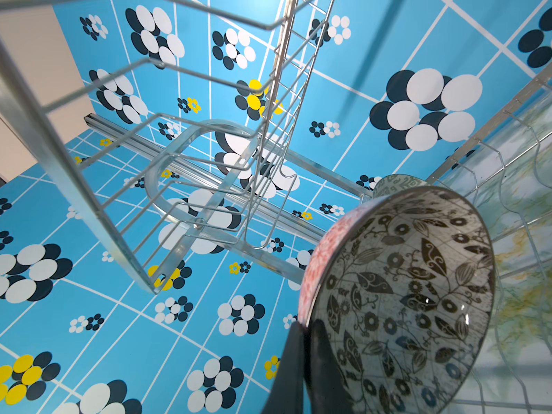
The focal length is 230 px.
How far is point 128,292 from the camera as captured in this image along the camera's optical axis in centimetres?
61.0

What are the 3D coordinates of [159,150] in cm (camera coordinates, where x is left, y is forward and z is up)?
(37.0, 78.2, 17.2)

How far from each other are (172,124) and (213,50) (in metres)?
0.278

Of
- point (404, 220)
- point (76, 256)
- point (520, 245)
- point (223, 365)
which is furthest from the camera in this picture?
point (76, 256)

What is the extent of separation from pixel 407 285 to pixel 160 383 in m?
0.602

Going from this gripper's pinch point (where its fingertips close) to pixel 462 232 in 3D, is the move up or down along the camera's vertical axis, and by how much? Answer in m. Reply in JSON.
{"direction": "up", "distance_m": 0.035}

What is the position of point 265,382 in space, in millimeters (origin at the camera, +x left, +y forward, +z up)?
(2, 67, -46)

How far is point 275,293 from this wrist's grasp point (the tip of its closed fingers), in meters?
0.601

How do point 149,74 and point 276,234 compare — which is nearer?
point 149,74

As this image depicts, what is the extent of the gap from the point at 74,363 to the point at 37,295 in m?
0.170

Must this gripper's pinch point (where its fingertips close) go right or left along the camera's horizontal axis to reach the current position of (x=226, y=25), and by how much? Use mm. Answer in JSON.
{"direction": "left", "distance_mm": 100}

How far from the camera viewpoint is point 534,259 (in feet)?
0.691

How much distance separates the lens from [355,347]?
133 mm

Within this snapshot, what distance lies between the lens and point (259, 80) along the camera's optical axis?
0.480m

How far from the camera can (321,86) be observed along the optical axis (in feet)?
1.420

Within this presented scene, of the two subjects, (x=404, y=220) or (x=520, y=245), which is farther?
(x=520, y=245)

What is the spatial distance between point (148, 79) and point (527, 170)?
30.20 inches

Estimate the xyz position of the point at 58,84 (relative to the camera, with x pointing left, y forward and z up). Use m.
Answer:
(0.579, 0.675, 0.309)

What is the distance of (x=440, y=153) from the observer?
41.7 cm

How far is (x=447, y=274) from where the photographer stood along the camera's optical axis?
0.449ft

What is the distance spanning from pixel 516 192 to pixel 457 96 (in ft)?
0.579

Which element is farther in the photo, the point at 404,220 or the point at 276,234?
the point at 276,234

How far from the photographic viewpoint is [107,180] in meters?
0.735

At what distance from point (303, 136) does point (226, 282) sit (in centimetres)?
42.3

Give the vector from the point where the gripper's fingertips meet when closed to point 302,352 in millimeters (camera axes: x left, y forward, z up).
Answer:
(1, -20, 5)

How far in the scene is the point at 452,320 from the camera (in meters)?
0.133

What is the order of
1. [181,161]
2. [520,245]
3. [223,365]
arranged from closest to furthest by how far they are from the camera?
[520,245]
[223,365]
[181,161]
